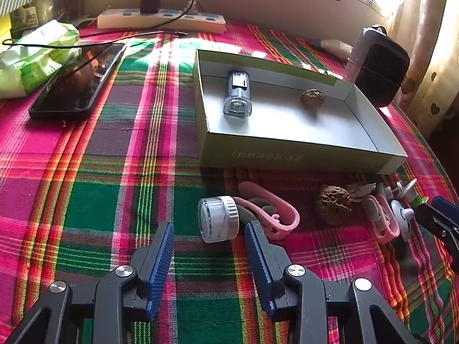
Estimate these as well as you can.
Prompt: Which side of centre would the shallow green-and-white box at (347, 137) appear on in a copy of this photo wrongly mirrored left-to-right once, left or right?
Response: left

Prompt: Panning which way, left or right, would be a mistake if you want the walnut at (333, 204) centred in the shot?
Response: left

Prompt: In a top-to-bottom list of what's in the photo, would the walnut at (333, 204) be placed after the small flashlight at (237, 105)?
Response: yes

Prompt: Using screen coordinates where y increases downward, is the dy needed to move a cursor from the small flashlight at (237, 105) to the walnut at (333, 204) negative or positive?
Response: positive

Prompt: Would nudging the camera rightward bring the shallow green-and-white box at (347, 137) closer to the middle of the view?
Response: yes

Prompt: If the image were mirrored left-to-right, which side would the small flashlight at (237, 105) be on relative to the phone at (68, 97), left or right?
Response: left

